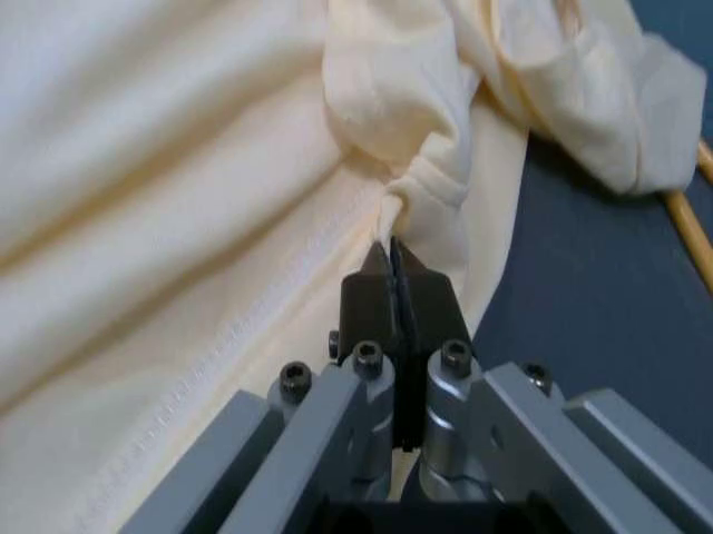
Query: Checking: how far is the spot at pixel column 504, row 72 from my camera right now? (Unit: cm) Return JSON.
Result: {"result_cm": 18.6}
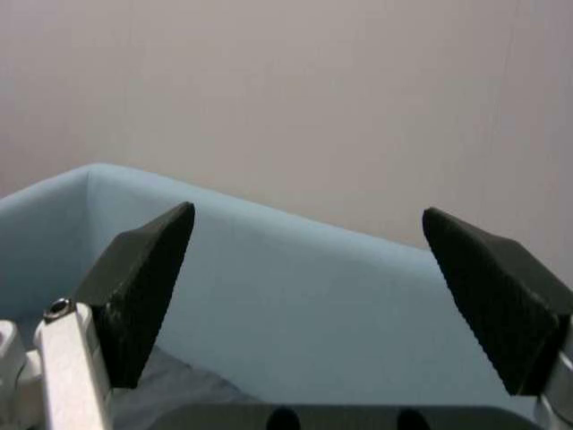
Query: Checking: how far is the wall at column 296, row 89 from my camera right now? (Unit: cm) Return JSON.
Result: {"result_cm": 82.6}
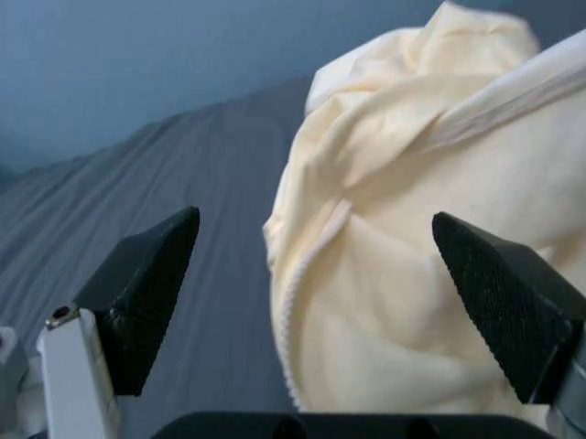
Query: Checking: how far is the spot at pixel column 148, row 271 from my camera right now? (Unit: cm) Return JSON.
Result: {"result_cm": 8.6}
